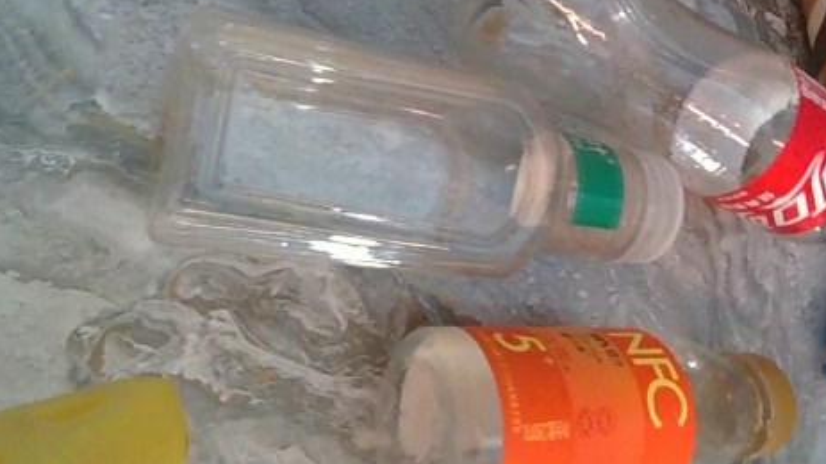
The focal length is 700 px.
Input: In an unaltered print of this photo, which half, left or right, should you tell a friend to check for the orange-label bottle seen at [598, 400]?
Output: Right
Input: To drag the orange-label bottle seen at [598, 400] toward the middle of the image, which side of it do you hold, left or right?
Output: Left
